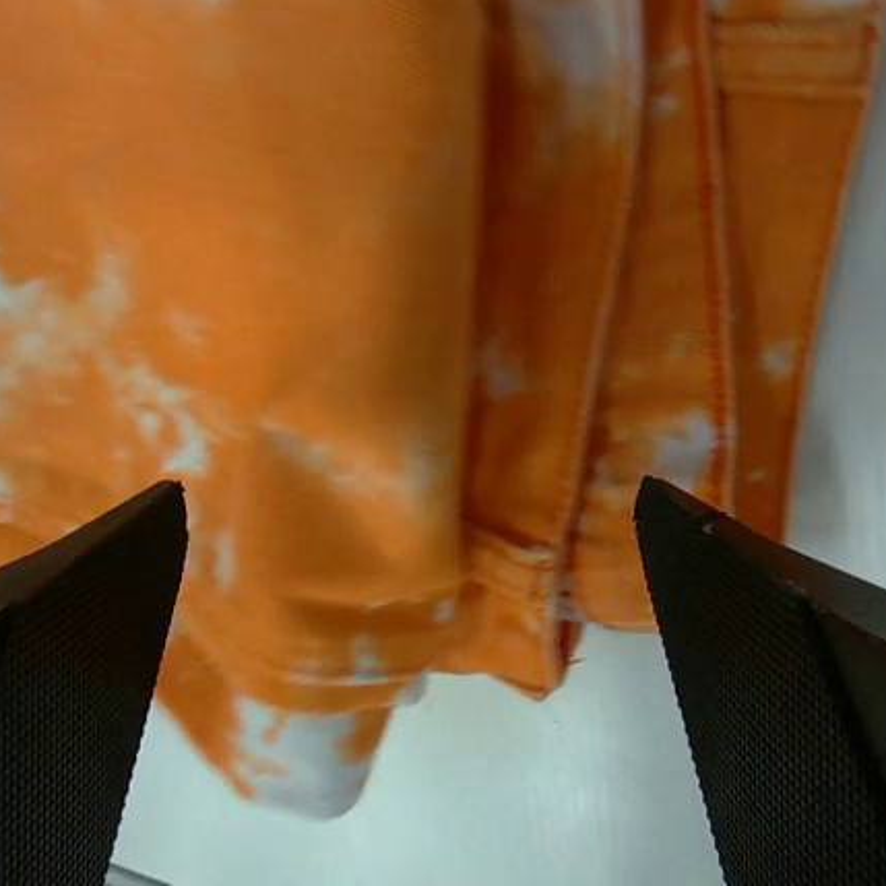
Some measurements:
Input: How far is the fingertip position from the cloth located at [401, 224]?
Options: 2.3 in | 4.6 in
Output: 2.3 in
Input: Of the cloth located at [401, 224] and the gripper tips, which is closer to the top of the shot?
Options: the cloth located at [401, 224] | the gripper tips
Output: the cloth located at [401, 224]
